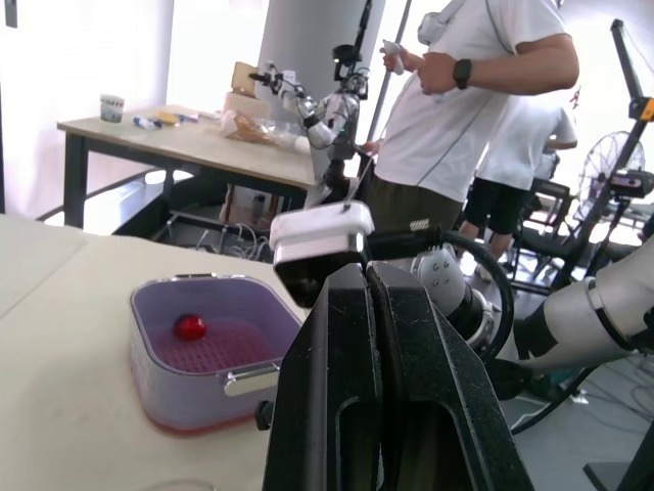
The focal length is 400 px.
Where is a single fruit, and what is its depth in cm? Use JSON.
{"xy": [189, 327], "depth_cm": 41.1}
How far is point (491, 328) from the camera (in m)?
0.324
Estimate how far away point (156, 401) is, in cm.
31.7
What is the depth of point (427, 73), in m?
0.903
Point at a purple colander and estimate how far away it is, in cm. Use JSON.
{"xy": [230, 347], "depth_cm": 41.5}
